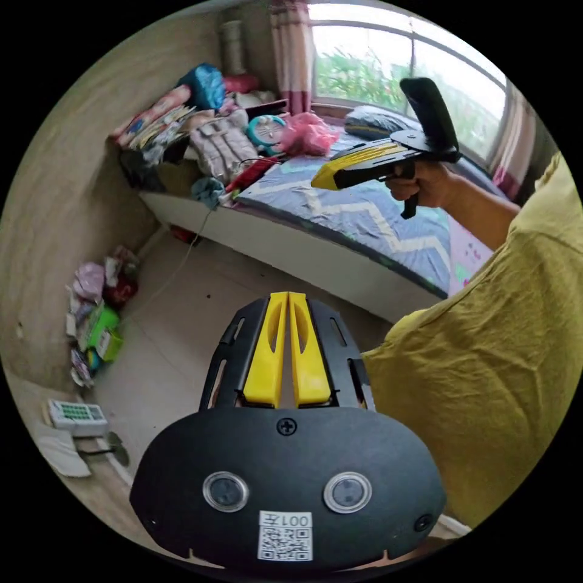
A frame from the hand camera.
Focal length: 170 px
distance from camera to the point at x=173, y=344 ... 1.21 meters
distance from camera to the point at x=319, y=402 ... 0.06 meters
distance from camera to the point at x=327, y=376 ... 0.07 meters
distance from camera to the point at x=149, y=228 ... 1.63 meters
